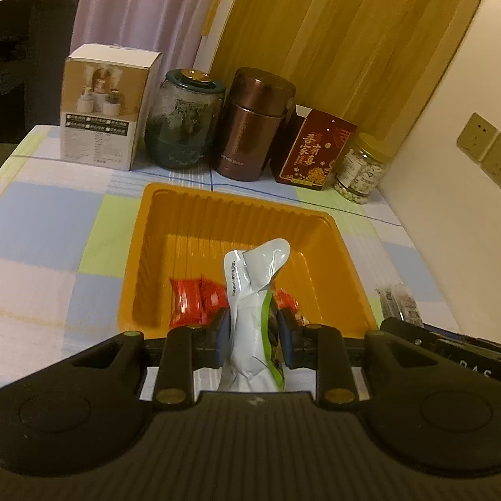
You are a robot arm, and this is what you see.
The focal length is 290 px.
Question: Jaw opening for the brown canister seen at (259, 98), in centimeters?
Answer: Around 9.8 cm

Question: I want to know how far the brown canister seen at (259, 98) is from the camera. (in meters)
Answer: Around 0.428 m

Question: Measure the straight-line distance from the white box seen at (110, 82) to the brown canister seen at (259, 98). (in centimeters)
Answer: Around 23.8 cm

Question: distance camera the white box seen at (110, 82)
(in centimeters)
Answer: Around 32.3 cm

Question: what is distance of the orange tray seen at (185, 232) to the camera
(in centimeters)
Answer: Around 38.6 cm

